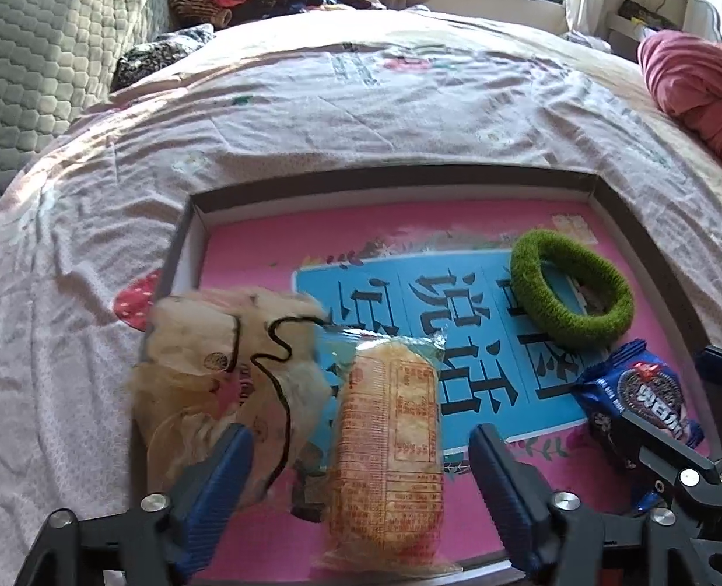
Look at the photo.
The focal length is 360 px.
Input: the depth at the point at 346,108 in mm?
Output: Approx. 332 mm
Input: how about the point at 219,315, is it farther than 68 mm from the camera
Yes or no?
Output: Yes
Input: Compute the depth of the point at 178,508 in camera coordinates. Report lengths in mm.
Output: Approx. 65 mm
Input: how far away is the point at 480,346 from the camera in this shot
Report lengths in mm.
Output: Approx. 176 mm
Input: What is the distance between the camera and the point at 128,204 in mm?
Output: Approx. 264 mm
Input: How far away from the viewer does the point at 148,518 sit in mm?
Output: Approx. 60 mm
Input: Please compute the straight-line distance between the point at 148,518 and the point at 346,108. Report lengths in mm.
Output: Approx. 363 mm
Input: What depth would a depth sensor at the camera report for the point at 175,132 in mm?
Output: Approx. 337 mm
